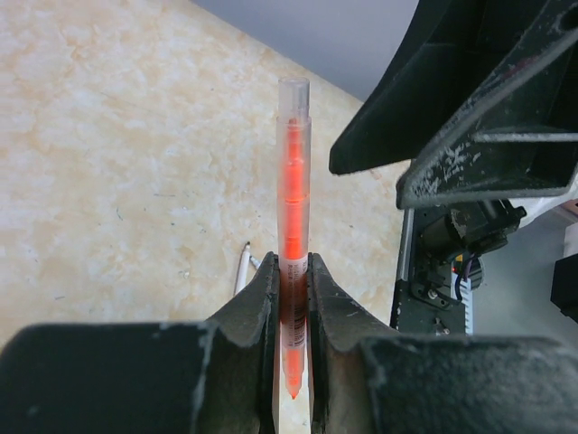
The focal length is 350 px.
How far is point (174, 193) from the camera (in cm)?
42.9
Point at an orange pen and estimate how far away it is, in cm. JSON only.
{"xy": [293, 121], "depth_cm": 9.0}
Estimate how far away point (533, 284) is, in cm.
61.3
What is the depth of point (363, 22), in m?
0.616
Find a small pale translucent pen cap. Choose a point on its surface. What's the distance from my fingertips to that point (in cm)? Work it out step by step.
Where the fingertips would meet: at (295, 263), depth ≈ 14.9 cm
Small pale translucent pen cap: at (293, 88), depth ≈ 8.7 cm
Ahead = object depth − fingertip depth = 8.7 − 14.9 = -6.2 cm
Right of the fingertips ≈ -0.1 cm
Down from the fingertips ≈ -5.1 cm
Straight-line distance = √(ahead² + right² + down²) = √((-6.2)² + (-0.1)² + (-5.1)²) = 8.0 cm
